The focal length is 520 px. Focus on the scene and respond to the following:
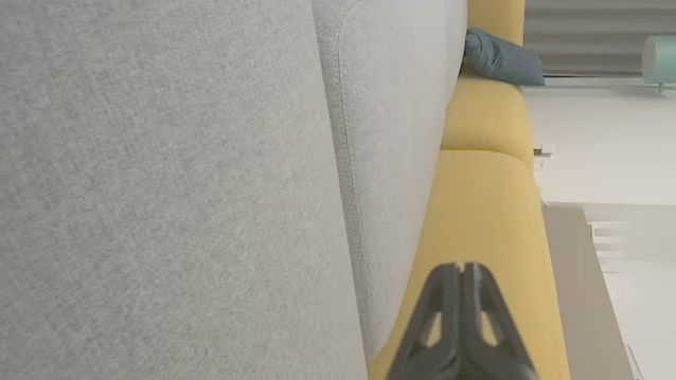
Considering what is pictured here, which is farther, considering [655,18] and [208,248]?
[655,18]

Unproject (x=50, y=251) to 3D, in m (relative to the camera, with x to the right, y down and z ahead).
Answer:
(-0.082, 0.019, 0.170)

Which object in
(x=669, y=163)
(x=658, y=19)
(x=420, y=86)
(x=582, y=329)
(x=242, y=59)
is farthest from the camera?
(x=658, y=19)

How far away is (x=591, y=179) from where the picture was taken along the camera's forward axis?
7.054ft

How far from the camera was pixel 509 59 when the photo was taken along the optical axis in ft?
8.077

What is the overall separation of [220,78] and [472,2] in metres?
2.709

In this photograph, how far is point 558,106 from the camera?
304.0 centimetres

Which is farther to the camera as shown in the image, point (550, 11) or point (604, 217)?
point (550, 11)

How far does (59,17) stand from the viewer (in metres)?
0.176

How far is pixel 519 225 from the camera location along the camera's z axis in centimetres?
126.8

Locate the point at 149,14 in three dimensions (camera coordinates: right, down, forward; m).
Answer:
(-0.067, -0.064, 0.214)

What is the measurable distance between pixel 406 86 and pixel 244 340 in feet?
2.097

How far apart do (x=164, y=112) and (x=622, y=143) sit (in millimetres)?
2708

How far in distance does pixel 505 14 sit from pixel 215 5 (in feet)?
8.889

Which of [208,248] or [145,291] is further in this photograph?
[208,248]

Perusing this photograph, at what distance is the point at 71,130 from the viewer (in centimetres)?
17.9

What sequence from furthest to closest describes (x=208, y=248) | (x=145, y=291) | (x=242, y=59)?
(x=242, y=59) → (x=208, y=248) → (x=145, y=291)

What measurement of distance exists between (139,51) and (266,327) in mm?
156

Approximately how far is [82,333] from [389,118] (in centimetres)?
60.0

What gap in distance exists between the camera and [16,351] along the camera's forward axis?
159 mm

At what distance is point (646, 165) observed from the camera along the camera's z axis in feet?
7.222

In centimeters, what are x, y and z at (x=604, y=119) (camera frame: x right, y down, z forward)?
(152.0, -42.5, 278.2)

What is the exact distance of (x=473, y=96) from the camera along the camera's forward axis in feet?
7.257
